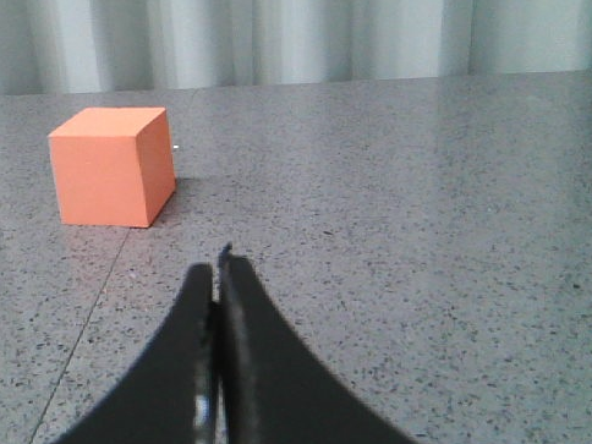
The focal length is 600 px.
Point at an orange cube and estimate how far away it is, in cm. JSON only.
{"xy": [110, 154], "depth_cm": 37.5}
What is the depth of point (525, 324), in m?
0.26
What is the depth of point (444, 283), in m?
0.30
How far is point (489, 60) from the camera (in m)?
0.70
